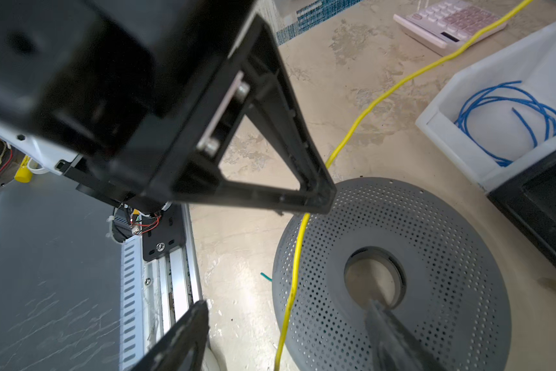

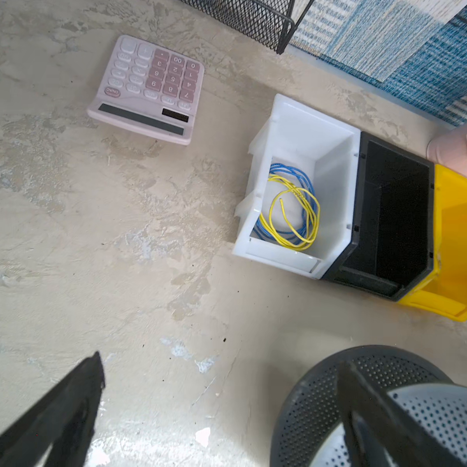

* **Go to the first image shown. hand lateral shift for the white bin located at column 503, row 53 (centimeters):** 26 to the right
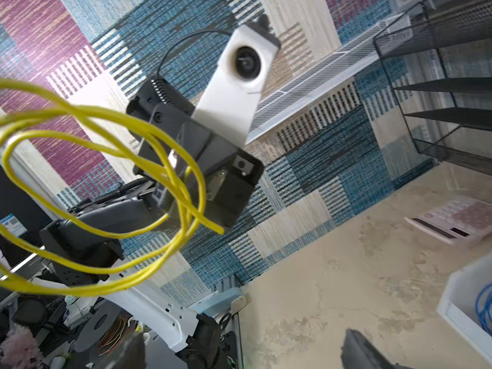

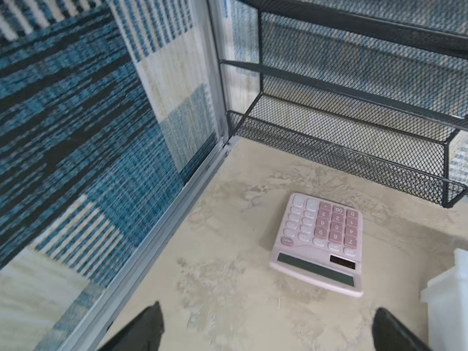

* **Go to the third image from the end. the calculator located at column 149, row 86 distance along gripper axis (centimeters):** 31
